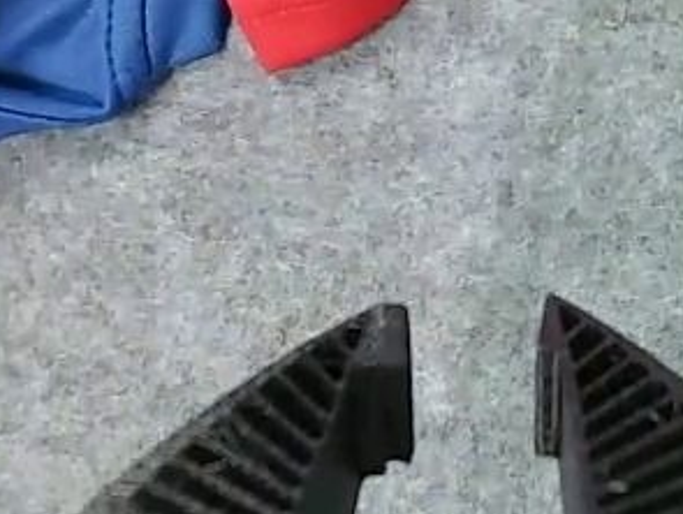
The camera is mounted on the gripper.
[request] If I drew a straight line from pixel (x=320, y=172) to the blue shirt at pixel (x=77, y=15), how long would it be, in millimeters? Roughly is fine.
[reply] 58
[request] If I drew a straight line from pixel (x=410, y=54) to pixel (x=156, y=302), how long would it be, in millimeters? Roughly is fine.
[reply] 77
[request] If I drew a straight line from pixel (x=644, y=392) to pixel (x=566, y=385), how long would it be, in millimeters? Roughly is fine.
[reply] 8
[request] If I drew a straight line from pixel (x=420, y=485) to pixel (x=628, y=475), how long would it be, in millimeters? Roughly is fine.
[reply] 125
